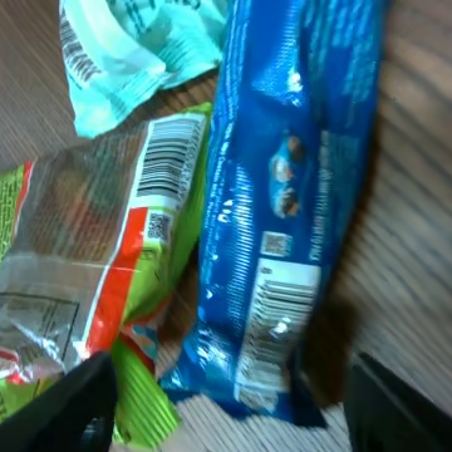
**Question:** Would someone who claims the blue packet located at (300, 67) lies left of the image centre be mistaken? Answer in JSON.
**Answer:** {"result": "yes"}

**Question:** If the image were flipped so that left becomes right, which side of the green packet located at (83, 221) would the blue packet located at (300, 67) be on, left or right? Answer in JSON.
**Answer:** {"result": "left"}

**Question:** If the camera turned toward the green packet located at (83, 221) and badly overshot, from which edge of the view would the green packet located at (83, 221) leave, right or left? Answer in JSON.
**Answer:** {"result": "right"}

